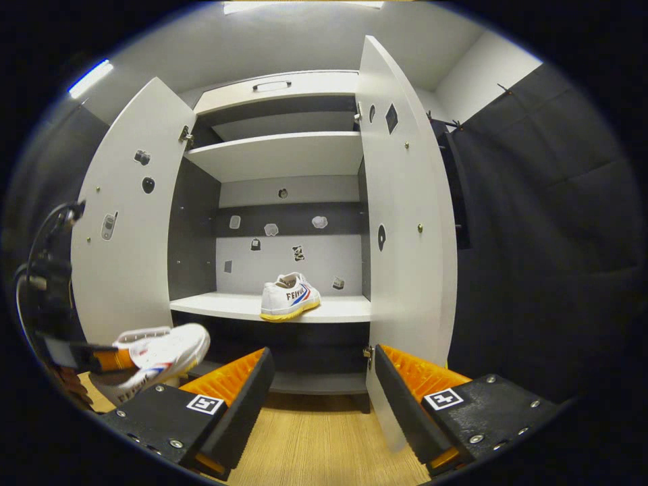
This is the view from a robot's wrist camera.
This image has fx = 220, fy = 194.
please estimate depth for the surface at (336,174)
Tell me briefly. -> Depth: 0.717 m.
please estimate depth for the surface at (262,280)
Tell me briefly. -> Depth: 0.678 m.
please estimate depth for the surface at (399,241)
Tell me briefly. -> Depth: 0.243 m.
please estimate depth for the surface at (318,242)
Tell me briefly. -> Depth: 0.690 m.
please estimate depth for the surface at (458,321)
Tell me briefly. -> Depth: 0.805 m.
